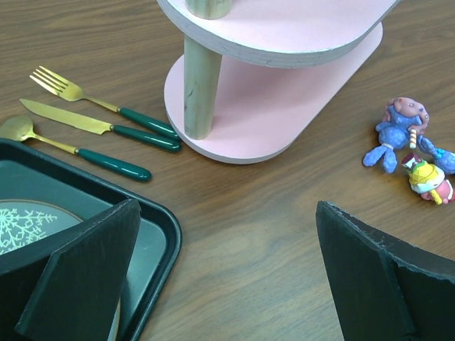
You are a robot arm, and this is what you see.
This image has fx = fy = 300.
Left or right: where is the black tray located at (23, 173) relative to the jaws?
left

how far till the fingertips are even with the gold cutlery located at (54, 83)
around 23.3 centimetres

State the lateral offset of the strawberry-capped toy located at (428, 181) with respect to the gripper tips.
right: 22.9 centimetres

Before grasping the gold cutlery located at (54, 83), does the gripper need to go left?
yes

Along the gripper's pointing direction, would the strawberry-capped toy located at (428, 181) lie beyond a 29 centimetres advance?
no

